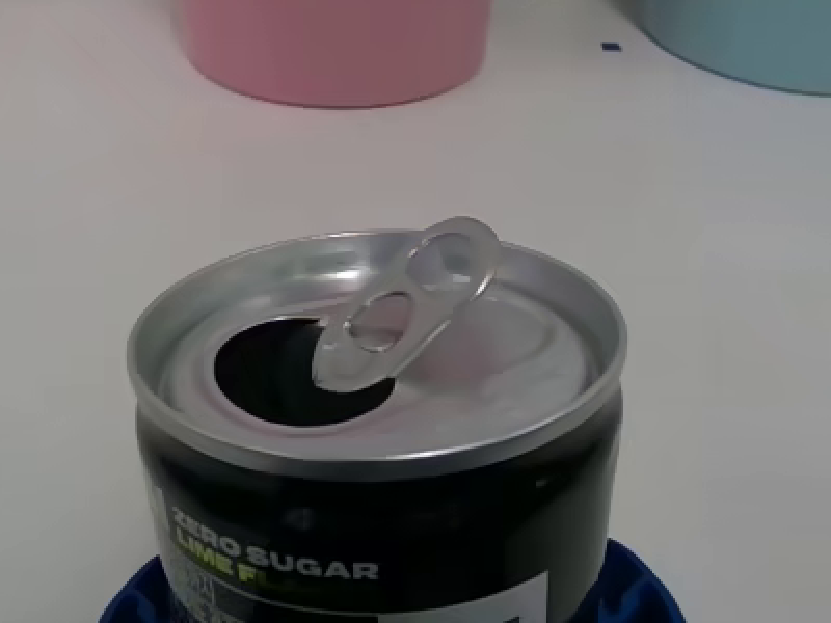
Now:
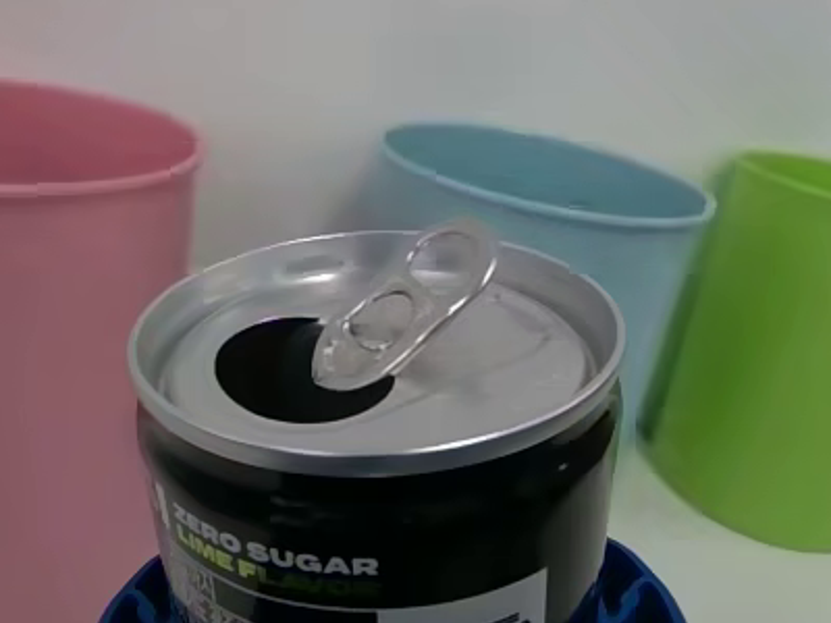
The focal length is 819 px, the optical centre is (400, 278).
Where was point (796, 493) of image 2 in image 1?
out of view
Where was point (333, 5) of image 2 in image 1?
out of view
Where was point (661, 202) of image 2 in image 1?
out of view
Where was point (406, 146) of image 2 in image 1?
out of view
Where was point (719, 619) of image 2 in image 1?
out of view
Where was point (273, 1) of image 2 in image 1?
out of view
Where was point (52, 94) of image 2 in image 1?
out of view
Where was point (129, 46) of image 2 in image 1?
out of view
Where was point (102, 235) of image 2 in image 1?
out of view
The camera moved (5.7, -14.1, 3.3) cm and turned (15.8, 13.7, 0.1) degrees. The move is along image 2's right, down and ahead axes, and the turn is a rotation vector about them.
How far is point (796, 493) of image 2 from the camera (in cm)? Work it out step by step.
In image 1: out of view, so can't triangulate
Estimated depth ≈ 50.7 cm
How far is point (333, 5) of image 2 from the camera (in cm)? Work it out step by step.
In image 1: out of view, so can't triangulate
Estimated depth ≈ 42.0 cm
